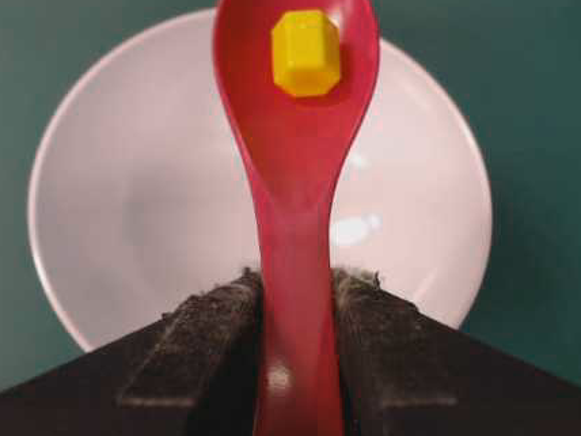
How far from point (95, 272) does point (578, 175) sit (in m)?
0.209

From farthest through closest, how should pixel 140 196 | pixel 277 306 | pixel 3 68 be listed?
pixel 3 68 > pixel 140 196 > pixel 277 306

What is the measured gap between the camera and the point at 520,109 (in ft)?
1.285

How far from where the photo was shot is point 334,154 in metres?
0.164

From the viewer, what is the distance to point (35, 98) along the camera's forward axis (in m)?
0.376

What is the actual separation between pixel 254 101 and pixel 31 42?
24.9 centimetres

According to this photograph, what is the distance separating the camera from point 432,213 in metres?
0.318

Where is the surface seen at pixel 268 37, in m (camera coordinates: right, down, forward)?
(-0.004, -0.034, 0.171)

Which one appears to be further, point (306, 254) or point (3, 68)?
point (3, 68)

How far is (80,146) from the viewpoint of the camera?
0.310 metres

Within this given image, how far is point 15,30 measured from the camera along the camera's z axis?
0.388 m

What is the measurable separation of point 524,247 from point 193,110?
5.76 inches

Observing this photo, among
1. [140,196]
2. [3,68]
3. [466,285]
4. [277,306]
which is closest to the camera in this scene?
[277,306]

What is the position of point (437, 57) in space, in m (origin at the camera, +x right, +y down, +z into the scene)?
(0.066, -0.072, 0.399)

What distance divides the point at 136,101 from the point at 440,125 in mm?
110

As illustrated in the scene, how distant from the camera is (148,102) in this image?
328 mm

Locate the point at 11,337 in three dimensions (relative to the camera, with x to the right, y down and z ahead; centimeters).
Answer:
(-10.5, 4.5, 33.4)

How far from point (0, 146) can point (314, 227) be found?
0.796 ft

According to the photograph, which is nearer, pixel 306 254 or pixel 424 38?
pixel 306 254

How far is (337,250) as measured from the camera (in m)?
0.339

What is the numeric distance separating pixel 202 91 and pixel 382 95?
0.068 metres

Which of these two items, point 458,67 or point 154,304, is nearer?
point 154,304

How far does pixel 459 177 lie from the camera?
1.012ft
